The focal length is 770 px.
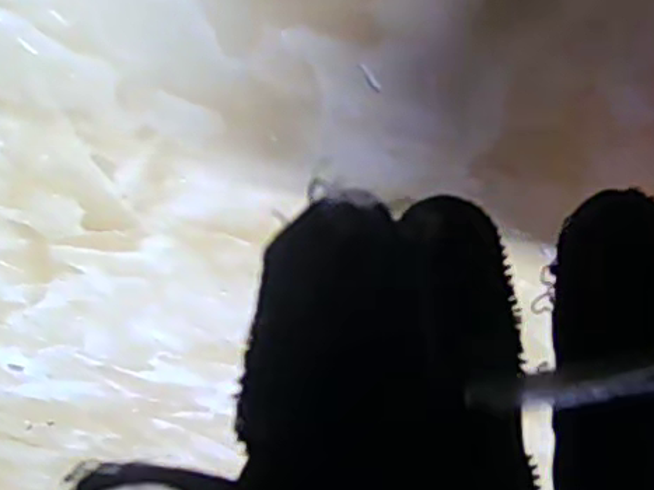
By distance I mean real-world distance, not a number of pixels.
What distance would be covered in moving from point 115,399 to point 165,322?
0.192ft

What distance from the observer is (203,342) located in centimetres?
21.8

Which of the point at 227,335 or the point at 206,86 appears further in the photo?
the point at 227,335

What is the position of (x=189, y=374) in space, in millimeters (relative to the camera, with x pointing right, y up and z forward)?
(-39, -39, 235)

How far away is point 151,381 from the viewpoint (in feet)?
0.798

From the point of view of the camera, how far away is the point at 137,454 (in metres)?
0.293

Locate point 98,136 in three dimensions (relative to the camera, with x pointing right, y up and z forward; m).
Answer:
(-0.043, 0.020, 0.167)

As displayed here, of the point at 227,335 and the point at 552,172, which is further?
the point at 227,335

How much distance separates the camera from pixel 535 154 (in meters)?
0.139

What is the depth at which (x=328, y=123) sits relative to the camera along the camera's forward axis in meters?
0.148

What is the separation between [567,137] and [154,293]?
115 millimetres

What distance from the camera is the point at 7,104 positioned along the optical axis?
0.548 feet

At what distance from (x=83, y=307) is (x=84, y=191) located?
4.8cm

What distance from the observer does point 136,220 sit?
0.606 feet

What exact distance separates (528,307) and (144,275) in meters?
0.094

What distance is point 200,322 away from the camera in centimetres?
21.1

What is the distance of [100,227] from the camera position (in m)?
0.190

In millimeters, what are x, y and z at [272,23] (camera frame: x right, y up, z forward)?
(-8, 36, 135)

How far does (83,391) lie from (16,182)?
3.76 inches

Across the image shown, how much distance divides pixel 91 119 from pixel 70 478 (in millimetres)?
209
